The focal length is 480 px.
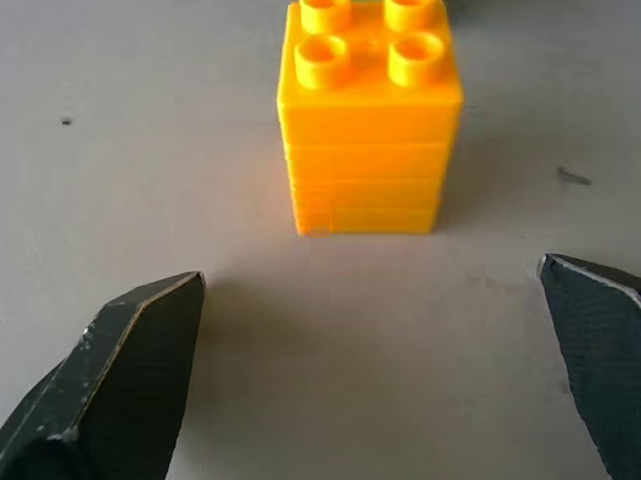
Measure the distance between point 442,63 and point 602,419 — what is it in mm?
65

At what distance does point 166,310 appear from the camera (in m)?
0.079

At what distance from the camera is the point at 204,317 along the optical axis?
100 mm

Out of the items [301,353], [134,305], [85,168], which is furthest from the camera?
[85,168]

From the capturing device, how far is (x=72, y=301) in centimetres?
10.4

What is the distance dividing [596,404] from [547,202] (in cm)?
5.1

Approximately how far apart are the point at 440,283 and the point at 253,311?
40 mm

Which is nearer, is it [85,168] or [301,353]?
[301,353]

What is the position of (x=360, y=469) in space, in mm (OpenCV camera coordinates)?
(7, 40, 82)

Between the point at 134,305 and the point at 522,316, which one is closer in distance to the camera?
the point at 134,305

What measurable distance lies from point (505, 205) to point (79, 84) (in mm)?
124

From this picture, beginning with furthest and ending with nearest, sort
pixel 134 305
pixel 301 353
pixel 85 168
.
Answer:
1. pixel 85 168
2. pixel 301 353
3. pixel 134 305

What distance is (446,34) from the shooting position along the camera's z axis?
0.087 m

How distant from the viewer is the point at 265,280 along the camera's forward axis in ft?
0.345

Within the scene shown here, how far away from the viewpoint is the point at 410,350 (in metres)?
0.095

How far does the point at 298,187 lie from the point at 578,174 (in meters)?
0.069

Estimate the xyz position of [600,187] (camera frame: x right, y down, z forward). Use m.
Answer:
(0.067, -0.012, 0.112)

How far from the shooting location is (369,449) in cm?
8.4

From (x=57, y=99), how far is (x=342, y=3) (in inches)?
3.79

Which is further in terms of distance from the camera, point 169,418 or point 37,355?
point 37,355

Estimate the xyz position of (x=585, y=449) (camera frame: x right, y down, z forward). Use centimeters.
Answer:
(4.7, 3.8, 8.3)

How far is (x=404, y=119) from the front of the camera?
8.3cm

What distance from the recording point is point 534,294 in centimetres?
10.0
